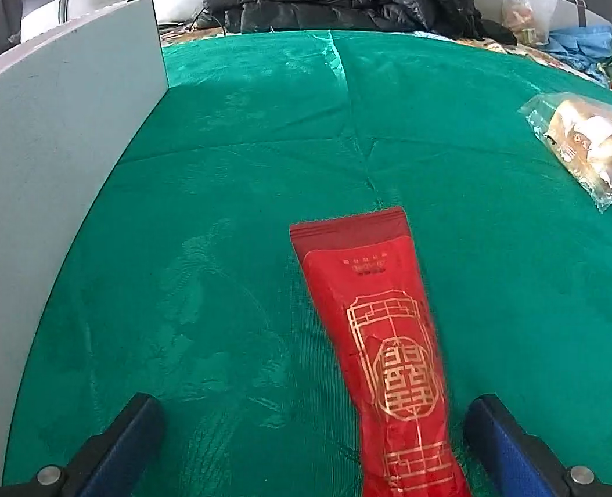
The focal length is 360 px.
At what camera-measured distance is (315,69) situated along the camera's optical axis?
310 millimetres

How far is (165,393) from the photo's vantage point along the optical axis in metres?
0.109

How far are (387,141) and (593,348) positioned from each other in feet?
0.545

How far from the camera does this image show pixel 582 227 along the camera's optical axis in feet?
0.547

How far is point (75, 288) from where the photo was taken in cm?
14.0

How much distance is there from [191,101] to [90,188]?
129 mm

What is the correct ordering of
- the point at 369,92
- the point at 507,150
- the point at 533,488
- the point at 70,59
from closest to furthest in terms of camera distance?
the point at 533,488 < the point at 70,59 < the point at 507,150 < the point at 369,92

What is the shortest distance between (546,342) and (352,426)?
0.088m

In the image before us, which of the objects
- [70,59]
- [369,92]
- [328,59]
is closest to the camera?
[70,59]

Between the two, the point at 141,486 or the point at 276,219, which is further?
the point at 276,219

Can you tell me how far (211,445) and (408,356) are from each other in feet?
0.220

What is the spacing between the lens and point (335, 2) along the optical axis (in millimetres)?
769

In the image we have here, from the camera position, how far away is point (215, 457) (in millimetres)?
94

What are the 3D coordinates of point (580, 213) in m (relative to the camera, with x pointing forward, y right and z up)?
(0.175, 0.172, 0.028)

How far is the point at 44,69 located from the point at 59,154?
1.87 inches

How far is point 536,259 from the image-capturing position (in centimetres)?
14.8

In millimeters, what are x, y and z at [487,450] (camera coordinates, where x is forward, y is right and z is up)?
(80, 52, -56)

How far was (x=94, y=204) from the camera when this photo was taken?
0.181 m

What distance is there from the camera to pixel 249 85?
0.939ft

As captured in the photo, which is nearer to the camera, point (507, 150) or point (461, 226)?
point (461, 226)

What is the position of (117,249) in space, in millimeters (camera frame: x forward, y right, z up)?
(155, -91, 2)

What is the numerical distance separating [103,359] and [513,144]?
282 millimetres

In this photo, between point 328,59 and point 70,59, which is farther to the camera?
point 328,59
